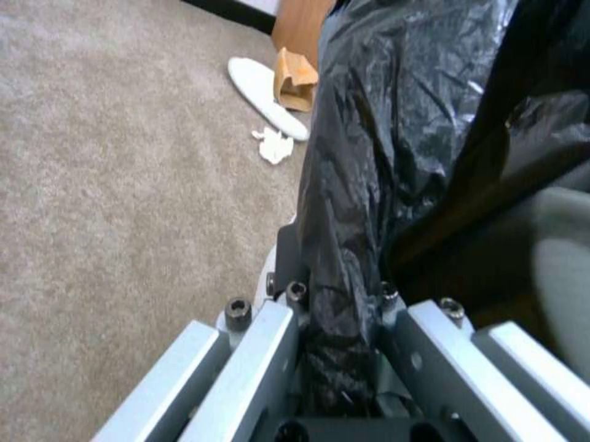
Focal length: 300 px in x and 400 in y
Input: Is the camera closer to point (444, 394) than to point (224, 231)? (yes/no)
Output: yes
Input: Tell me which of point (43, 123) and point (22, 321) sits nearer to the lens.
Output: Pretty sure it's point (22, 321).
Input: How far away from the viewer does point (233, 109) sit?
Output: 73.5 cm.
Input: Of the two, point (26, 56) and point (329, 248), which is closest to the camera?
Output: Point (329, 248) is closest.
